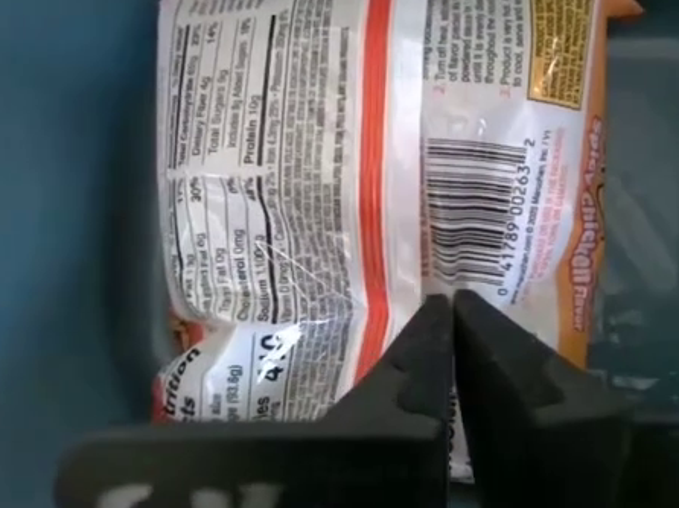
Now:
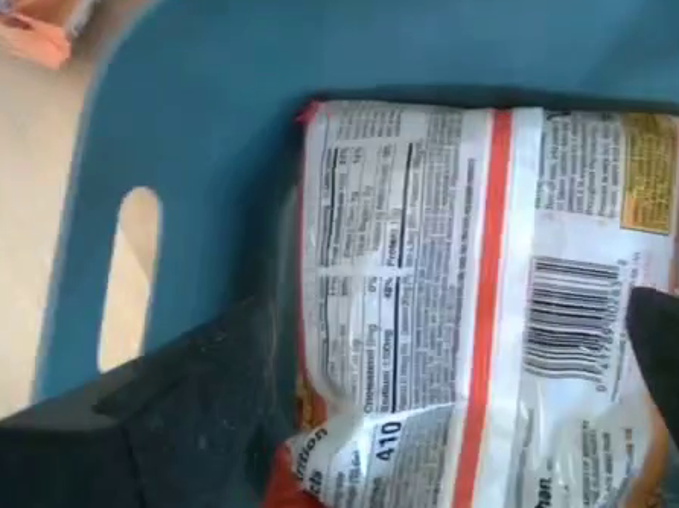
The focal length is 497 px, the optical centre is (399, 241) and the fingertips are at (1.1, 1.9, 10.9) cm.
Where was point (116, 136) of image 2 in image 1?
out of view
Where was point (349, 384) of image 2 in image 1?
[218, 298]
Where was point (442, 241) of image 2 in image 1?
[311, 129]
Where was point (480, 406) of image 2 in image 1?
[379, 316]
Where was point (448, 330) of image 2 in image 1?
[329, 239]
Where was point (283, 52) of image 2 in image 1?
out of view
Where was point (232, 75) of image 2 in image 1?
out of view
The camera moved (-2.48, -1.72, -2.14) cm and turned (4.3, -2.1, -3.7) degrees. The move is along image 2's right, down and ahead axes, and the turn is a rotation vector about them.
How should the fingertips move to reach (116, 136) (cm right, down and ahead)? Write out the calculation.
Match in image 1: out of view, so can't triangulate
Estimated depth: about 11.4 cm
Right of the camera = (x - centre x) * depth / focal length = (116 - 399) * 11.4 / 497 = -6.5 cm
Down from the camera = (y - centre y) * depth / focal length = (136 - 241) * 11.4 / 497 = -2.4 cm
From the fingertips = (right, down, depth) - fingertips = (-6.5, -2.4, 11.4) - (1.1, 1.9, 10.9) = (-7.6, -4.3, 0.5) cm
Between the fingers? no
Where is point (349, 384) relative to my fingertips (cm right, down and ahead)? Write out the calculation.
Match in image 1: (218, 298)
Lens distortion: small
With the camera's turn undone = (218, 298) rotated by (-4.3, 2.1, 3.7) degrees = (232, 324)
Shift in x = 232 - 349 = -117 px
Pixels from centre = 232 - 399 = -167 px
Depth = (focal length * move right - pixels from centre * move ahead) / shift = (497 * (-2.48) - (-167) * (-2.14)) / (-117) = (-1232.56 - 357.38) / (-117) = -1589.94 / (-117) = 13.6 cm
Right of the camera = (x - centre x) * depth / focal length = (349 - 399) * 13.6 / 497 = -1.4 cm
Down from the camera = (y - centre y) * depth / focal length = (384 - 241) * 13.6 / 497 = 3.9 cm
From the fingertips = (right, down, depth) - fingertips = (-1.4, 3.9, 13.6) - (1.1, 1.9, 10.9) = (-2.5, 2.0, 2.7) cm
Between the fingers? no
